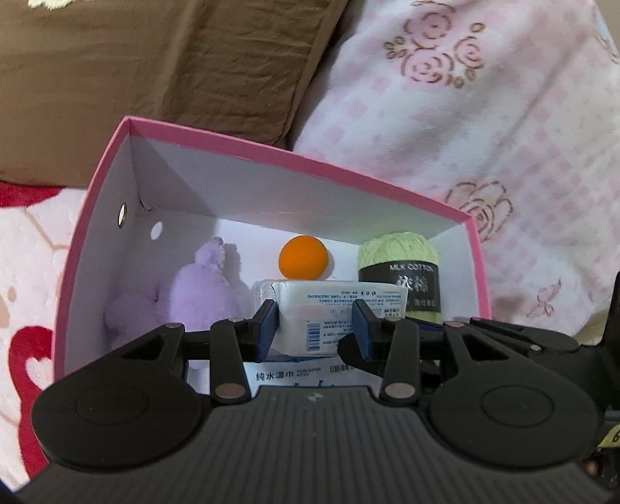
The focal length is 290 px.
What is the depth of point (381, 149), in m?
0.215
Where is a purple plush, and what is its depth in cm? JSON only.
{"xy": [198, 296], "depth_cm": 18.2}
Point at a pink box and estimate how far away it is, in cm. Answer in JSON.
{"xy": [188, 186], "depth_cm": 19.6}
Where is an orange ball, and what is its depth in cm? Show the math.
Location: (304, 256)
Opposite edges: (279, 257), (328, 257)
Apparent span = 328 - 279 = 49 px
Actual span ~ 4.0 cm
Distance from the camera = focal length * actual span / apparent span = 290 * 4.0 / 49 = 23.7 cm
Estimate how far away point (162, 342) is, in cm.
8.2
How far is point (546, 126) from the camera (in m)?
0.183
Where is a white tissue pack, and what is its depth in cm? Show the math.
Location: (315, 310)
Opposite edges: (330, 280), (330, 355)
Apparent span = 355 - 280 = 75 px
Actual span ~ 4.1 cm
Distance from the camera = focal length * actual span / apparent span = 290 * 4.1 / 75 = 15.9 cm
